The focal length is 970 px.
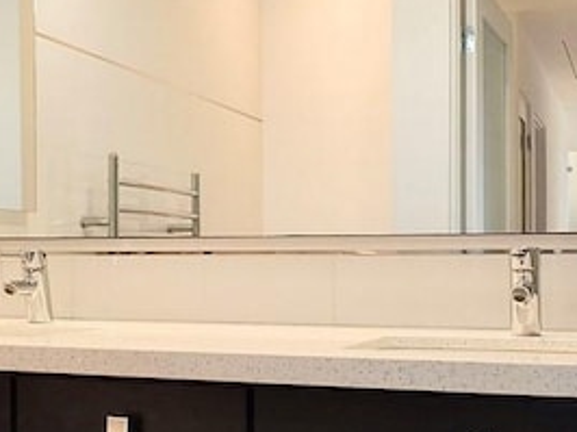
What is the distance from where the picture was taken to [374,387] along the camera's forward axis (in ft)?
4.57

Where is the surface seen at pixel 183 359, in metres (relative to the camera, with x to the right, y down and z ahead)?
(-0.16, 0.22, 1.49)

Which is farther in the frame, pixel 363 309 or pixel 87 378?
pixel 363 309

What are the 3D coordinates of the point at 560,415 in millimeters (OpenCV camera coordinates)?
(376, 277, 1327)

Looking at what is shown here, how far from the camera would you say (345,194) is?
2040 millimetres

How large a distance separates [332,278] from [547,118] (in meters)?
0.54

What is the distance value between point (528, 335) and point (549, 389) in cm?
48

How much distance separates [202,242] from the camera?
2.16 m

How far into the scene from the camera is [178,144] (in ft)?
7.15

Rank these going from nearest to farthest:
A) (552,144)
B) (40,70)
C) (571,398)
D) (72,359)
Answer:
(571,398) → (72,359) → (552,144) → (40,70)

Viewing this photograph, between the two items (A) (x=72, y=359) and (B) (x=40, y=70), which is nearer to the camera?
(A) (x=72, y=359)

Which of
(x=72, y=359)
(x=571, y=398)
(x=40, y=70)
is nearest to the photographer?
(x=571, y=398)

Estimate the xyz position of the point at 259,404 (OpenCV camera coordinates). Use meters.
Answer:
(-0.05, 0.29, 1.47)

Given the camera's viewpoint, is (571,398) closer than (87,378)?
Yes

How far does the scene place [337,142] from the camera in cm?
206

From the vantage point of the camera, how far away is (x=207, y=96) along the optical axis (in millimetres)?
2167

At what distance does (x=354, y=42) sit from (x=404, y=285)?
0.52 m

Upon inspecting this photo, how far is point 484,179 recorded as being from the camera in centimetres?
194

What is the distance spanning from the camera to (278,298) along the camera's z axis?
209 centimetres

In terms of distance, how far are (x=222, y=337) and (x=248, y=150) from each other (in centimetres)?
48

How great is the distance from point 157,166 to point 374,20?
0.58 m

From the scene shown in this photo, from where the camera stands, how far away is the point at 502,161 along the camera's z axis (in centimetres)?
193

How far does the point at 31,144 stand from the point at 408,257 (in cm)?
94
